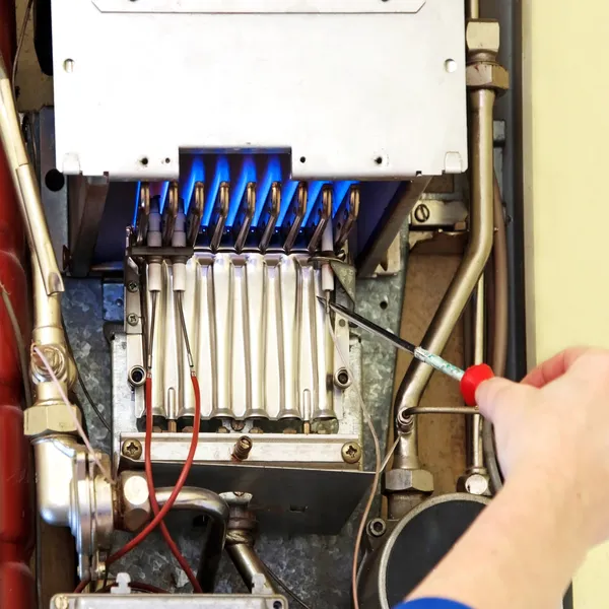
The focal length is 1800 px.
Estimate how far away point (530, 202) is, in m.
1.438
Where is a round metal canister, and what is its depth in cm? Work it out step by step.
Pixel: (415, 548)
Endpoints: (359, 603), (475, 495)
Size in pixels = √((475 − 359)² + (603 − 495)²) = 158 px
Real size ≈ 11.5 cm
Distance = focal length × real size ÷ size in pixels = 1800 × 11.5 ÷ 158 = 131.0 cm
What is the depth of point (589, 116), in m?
1.394
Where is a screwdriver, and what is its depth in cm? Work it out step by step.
Pixel: (421, 353)
Endpoints: (318, 298), (478, 384)
Size in pixels = √((478 − 318)² + (384 − 298)²) = 182 px
Real size ≈ 11.9 cm
Distance = focal length × real size ÷ size in pixels = 1800 × 11.9 ÷ 182 = 117.7 cm
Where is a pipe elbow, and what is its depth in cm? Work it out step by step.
Pixel: (54, 479)
Endpoints: (53, 436), (56, 526)
Size in pixels = √((56 − 53)² + (526 − 436)²) = 90 px
Real size ≈ 6.1 cm
Distance = focal length × real size ÷ size in pixels = 1800 × 6.1 ÷ 90 = 122.0 cm
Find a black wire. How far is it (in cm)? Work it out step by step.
Pixel: (81, 381)
Endpoints: (61, 316), (111, 432)
Size in pixels = √((111 − 61)² + (432 − 316)²) = 126 px
Real size ≈ 10.0 cm
Distance = focal length × real size ÷ size in pixels = 1800 × 10.0 ÷ 126 = 142.9 cm
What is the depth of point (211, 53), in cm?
124.9
